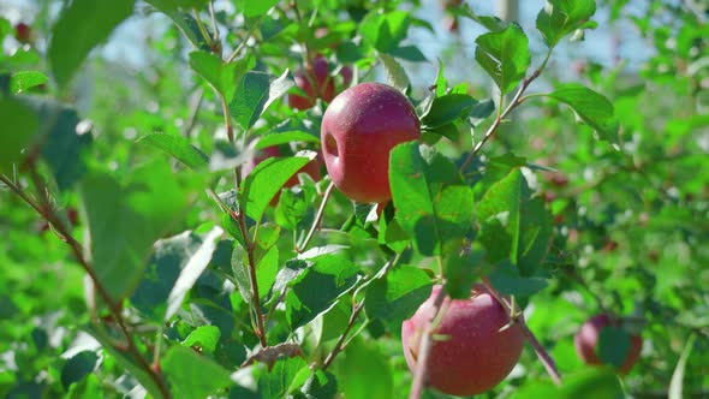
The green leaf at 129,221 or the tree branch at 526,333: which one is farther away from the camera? tree branch
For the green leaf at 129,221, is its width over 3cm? Yes
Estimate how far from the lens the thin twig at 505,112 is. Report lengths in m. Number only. 0.825
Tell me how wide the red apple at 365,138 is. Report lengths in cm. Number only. 8.7
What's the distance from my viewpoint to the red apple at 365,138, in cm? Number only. 77.4
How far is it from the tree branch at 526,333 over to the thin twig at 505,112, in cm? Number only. 20.4
